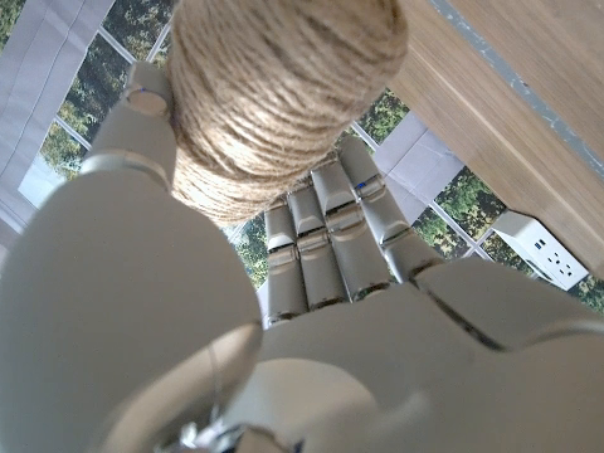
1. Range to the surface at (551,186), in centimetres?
41.5 cm
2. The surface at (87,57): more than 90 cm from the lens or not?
No
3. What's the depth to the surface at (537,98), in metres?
0.301 m
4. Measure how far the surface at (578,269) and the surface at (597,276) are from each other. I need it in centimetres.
3.1 cm
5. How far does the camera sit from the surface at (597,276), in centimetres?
54.1 cm
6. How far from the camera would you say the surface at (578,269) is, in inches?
21.4 in
